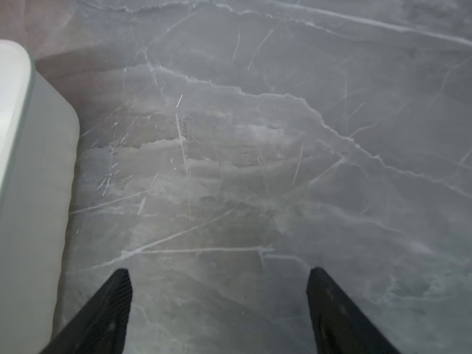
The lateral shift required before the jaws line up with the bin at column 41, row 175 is 11.7cm to the left.
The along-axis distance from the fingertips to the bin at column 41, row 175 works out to 6.6cm.
